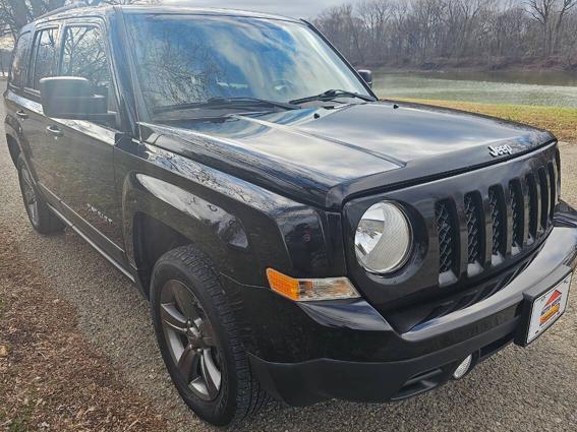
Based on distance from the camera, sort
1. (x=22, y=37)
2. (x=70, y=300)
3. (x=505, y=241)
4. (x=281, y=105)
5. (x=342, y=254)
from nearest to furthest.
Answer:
(x=342, y=254) < (x=505, y=241) < (x=281, y=105) < (x=70, y=300) < (x=22, y=37)

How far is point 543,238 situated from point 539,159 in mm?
394

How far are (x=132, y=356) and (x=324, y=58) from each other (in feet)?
7.88

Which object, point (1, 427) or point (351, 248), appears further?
point (1, 427)

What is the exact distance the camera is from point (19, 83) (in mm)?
4694

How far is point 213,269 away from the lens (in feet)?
6.85

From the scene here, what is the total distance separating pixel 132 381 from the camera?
2.72 metres

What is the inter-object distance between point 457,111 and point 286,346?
1903 millimetres

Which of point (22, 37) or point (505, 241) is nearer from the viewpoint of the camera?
point (505, 241)

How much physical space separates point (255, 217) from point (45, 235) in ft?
13.0

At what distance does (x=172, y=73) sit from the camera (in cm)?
273

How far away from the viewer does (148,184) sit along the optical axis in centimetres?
241

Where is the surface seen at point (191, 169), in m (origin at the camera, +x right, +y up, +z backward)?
(-0.42, 0.20, -2.16)

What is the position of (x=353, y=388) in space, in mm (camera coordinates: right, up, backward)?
(232, -616, -1772)

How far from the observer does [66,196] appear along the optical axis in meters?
3.70

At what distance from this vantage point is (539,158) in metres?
2.35

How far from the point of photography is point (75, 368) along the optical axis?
2.83 metres

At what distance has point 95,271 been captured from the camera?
413cm

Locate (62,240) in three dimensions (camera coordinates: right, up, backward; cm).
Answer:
(-223, -24, -487)

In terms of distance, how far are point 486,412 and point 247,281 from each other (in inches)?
57.7

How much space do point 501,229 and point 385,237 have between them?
0.61 meters

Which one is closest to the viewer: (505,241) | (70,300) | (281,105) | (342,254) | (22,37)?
(342,254)
